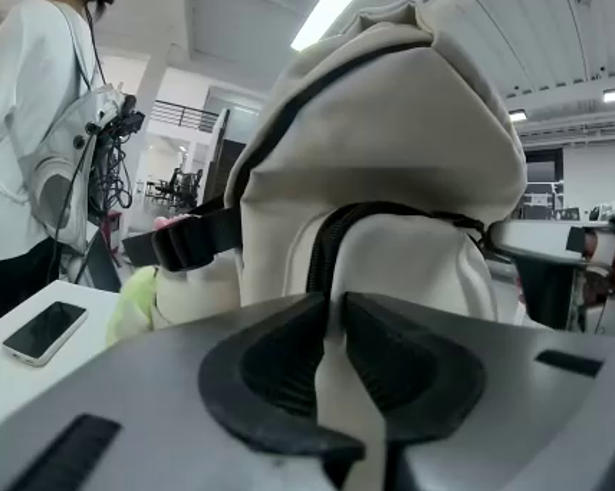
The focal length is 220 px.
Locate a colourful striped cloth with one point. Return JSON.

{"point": null}

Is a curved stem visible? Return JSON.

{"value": false}

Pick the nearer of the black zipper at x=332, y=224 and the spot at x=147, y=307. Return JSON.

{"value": "black zipper at x=332, y=224"}

